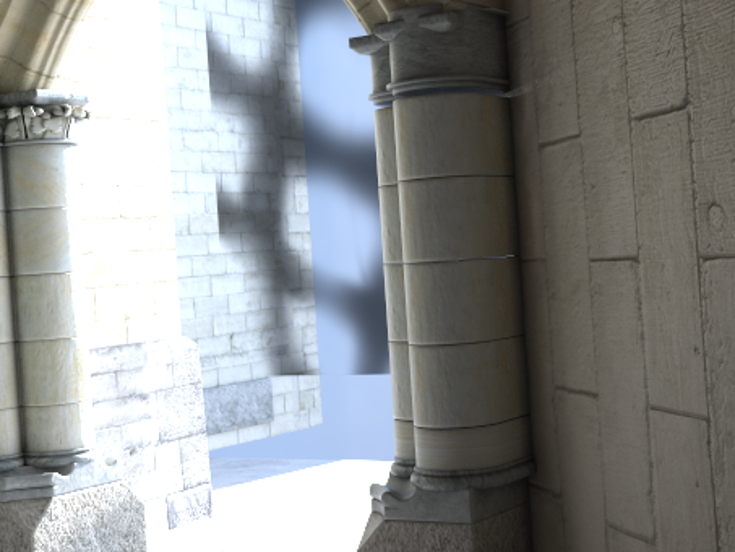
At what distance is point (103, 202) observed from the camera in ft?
19.1

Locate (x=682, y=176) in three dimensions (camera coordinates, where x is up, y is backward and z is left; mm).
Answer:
(218, -3143, -689)

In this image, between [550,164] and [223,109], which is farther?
[223,109]

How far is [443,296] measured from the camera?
3978mm

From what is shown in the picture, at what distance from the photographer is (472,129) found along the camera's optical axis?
4.00 metres

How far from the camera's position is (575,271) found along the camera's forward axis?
3793 mm

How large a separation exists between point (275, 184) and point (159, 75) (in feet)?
2.52

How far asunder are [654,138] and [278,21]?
11.6ft

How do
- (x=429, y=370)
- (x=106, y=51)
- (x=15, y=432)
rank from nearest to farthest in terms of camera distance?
(x=429, y=370) < (x=15, y=432) < (x=106, y=51)

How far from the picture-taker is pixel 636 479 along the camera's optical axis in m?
3.49

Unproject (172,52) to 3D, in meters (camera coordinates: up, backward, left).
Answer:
(1.44, -9.27, 1.26)

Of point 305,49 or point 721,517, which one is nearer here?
point 721,517

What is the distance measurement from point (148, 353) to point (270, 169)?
1.12 metres

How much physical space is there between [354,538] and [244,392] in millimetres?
4207

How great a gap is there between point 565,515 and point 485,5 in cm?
146

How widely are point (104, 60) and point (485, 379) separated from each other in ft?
8.55

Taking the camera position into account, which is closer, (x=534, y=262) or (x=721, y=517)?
(x=721, y=517)

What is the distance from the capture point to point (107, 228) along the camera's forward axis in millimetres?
5833

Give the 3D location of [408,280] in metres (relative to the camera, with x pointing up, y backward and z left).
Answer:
(-0.01, -4.06, -0.11)

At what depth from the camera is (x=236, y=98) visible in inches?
263

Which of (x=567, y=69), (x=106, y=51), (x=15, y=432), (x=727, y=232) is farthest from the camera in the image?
(x=106, y=51)

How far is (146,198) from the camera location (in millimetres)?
6046

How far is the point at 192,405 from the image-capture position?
6.18m
